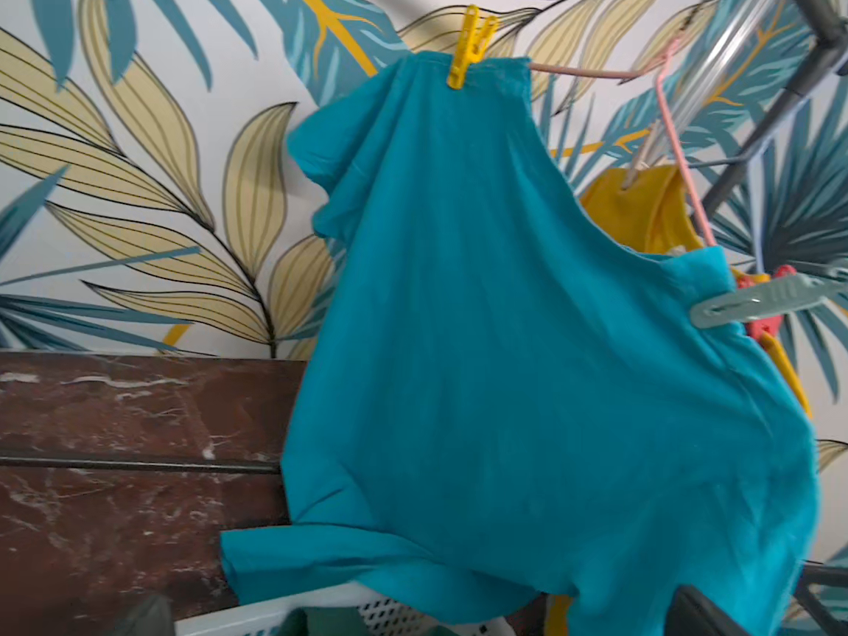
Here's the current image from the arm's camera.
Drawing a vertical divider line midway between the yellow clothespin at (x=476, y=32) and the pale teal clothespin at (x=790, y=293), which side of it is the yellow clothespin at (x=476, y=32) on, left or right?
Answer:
left
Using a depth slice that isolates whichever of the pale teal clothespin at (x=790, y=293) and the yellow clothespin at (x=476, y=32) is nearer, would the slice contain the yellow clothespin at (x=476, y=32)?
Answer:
no
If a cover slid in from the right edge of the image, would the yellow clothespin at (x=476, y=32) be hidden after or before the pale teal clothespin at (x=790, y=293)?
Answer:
after
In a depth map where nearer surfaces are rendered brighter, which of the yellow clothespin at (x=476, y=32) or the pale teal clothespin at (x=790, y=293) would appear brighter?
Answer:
the pale teal clothespin
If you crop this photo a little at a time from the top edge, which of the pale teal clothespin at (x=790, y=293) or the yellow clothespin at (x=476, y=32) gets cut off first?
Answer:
the yellow clothespin
